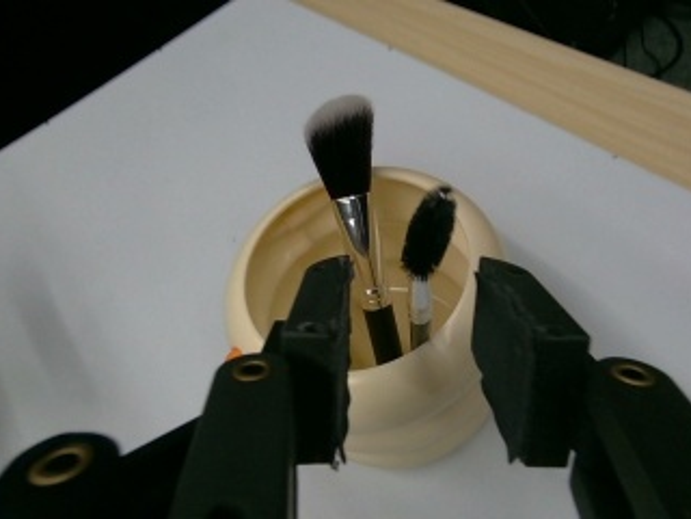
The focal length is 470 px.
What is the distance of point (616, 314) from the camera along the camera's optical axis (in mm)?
226

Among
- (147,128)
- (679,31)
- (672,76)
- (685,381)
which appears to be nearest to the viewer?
(685,381)

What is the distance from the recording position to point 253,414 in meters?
0.061

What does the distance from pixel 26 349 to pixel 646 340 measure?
361mm

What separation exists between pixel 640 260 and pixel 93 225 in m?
0.363

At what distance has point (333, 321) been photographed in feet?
0.259

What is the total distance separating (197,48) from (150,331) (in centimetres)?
29.7

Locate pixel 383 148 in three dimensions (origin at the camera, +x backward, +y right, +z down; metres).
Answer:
(-0.327, 0.027, -0.078)

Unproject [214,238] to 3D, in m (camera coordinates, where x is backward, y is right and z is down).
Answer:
(-0.321, -0.088, -0.014)

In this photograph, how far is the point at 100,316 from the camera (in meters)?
0.309

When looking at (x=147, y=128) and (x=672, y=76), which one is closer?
(x=147, y=128)

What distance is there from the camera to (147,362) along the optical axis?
0.281 m

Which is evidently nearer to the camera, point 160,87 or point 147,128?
point 147,128

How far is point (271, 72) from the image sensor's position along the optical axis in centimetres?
40.6

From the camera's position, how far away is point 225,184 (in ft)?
1.136

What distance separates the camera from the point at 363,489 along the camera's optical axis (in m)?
0.213

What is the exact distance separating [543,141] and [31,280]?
0.365 m

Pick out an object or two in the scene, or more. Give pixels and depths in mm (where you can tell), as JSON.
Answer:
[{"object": "small dark brush", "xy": [428, 230]}, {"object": "white-tipped brush", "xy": [342, 141], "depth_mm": 161}]
